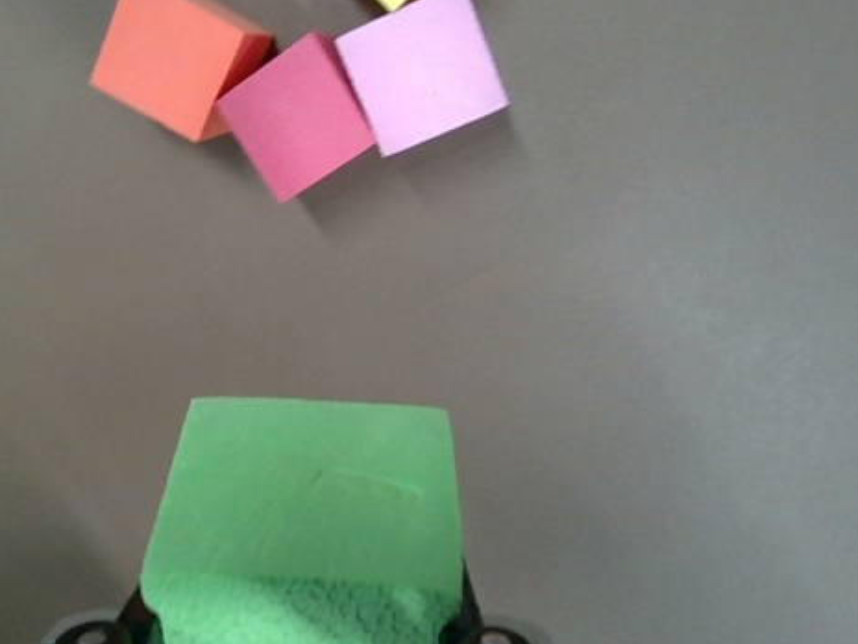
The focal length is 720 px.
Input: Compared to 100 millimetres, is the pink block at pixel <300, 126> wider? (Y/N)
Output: N.
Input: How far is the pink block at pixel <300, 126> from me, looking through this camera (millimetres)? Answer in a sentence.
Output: The pink block at pixel <300, 126> appears at a camera distance of 349 millimetres.
